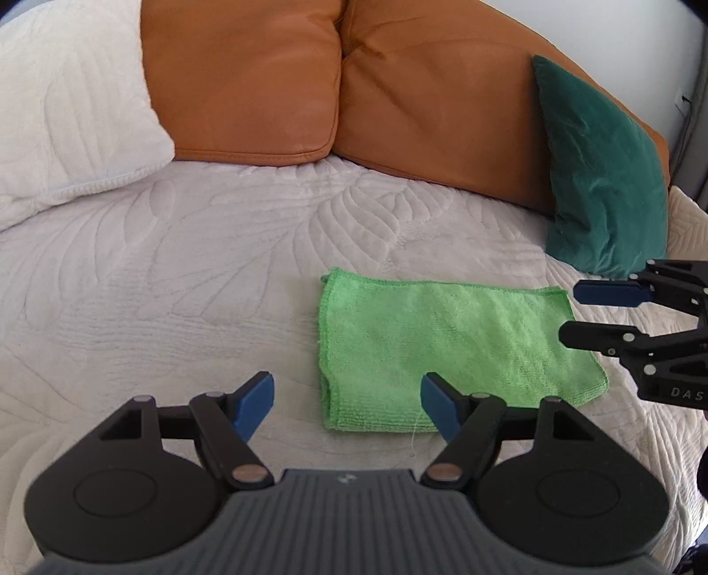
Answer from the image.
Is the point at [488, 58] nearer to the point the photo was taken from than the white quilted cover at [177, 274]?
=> nope
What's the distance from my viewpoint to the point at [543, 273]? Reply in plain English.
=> It's 33.9 centimeters away.
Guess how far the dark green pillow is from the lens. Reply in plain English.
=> Looks like 34.8 centimeters.
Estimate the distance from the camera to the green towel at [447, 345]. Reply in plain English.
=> Close to 22.2 centimeters.
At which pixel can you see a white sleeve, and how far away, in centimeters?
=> The camera can't see the white sleeve from here.
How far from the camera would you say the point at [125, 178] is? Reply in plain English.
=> Depth: 24.6 centimeters.
